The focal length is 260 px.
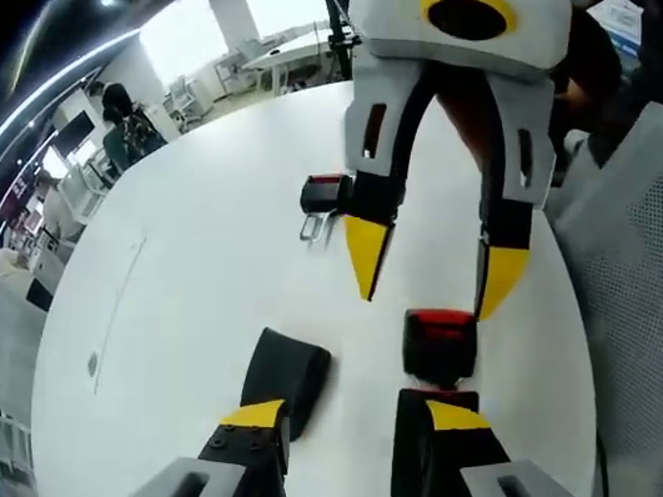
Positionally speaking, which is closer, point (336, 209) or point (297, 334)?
point (297, 334)

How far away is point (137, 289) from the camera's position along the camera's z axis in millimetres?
303

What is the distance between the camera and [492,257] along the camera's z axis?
0.109 m

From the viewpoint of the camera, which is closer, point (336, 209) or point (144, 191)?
point (336, 209)

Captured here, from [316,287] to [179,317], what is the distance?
16.3 centimetres

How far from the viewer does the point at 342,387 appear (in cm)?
17.0

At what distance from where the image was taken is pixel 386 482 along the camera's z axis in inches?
4.73

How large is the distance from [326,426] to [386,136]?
0.605ft

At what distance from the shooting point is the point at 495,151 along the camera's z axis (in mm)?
100

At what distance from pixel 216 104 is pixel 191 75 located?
70.2cm

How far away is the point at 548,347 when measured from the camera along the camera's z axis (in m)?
0.139

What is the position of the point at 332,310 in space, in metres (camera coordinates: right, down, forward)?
(0.001, 0.050, 0.209)

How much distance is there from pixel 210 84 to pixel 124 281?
14.020ft

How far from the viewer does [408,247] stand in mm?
225

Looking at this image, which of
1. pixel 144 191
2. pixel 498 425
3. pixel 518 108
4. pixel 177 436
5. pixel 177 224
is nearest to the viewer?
pixel 518 108

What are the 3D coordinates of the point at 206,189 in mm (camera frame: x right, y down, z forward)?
(-204, -100, 391)

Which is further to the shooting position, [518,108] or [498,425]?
[498,425]

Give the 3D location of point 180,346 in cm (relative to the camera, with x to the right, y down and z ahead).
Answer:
(-15.8, 9.6, 22.7)

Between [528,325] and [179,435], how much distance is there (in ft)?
1.047

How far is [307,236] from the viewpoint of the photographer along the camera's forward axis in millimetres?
264

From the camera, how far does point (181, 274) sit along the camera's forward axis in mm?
288

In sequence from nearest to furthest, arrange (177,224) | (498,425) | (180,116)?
(498,425), (177,224), (180,116)

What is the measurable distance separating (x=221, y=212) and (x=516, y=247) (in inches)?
13.12
